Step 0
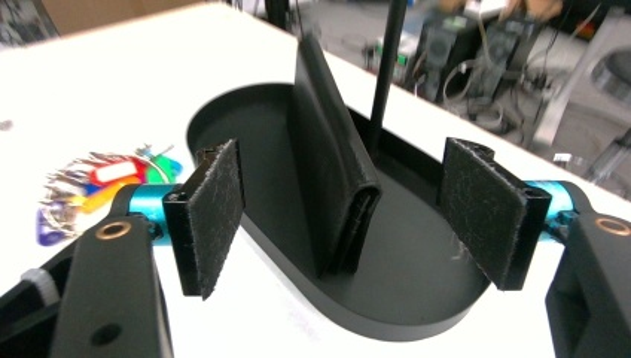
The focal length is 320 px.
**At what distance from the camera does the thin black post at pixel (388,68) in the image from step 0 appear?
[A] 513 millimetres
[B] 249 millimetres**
B

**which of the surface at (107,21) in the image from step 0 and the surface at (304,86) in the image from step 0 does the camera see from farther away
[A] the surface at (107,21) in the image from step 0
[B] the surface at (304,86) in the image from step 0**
A

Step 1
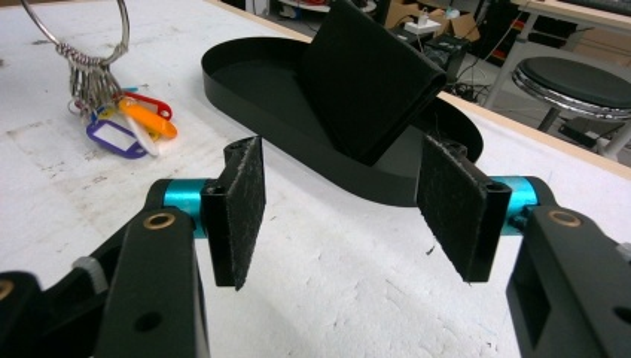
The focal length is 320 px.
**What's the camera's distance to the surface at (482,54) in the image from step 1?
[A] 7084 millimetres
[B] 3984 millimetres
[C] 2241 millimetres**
C

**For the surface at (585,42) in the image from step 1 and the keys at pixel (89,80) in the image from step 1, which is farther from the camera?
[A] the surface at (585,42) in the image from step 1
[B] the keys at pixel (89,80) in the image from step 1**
A

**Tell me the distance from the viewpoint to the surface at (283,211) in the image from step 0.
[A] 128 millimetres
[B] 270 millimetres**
B

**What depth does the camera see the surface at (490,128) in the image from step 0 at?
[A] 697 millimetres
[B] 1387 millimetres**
B

